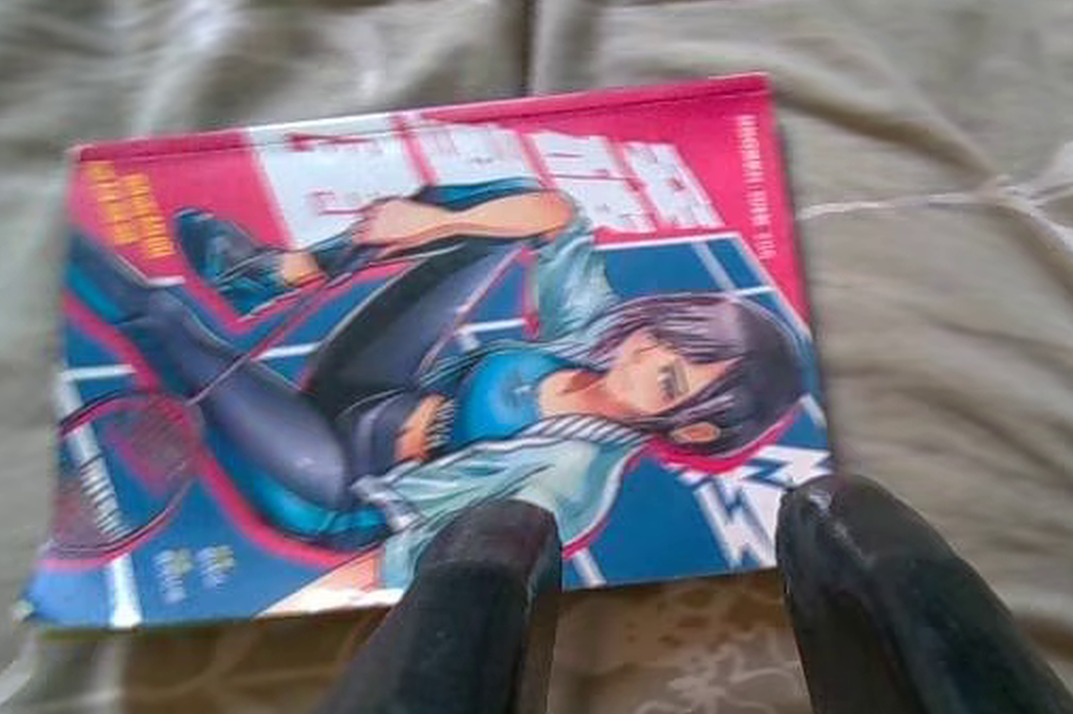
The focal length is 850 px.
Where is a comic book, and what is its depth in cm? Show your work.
Position in the image: (348, 331)
Edges: (56, 395), (804, 318)
Apparent span = √((804 - 56)² + (395 - 318)²) = 752 px
Real span ≈ 21.0 cm
Distance = focal length × real span / apparent span = 850 × 21.0 / 752 = 23.7 cm
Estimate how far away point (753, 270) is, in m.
0.241
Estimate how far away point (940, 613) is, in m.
0.067
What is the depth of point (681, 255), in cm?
24.2
